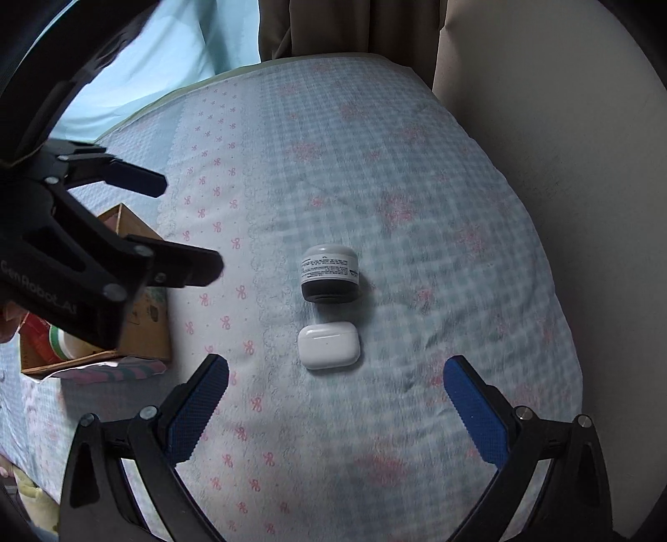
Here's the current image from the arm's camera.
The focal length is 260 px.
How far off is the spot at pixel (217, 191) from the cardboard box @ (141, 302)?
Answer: Just about 184 mm.
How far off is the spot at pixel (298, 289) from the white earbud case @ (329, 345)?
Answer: Just about 69 mm.
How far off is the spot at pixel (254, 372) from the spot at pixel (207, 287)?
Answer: Just about 113 mm.
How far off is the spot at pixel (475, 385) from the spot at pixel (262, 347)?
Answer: Just about 215 mm.
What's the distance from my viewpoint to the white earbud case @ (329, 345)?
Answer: 235 mm from the camera.
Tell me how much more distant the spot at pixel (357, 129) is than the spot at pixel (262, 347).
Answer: Just about 85 mm.
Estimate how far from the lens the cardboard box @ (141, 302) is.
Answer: 213 mm, roughly.
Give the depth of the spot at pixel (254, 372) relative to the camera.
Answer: Its depth is about 242 mm.
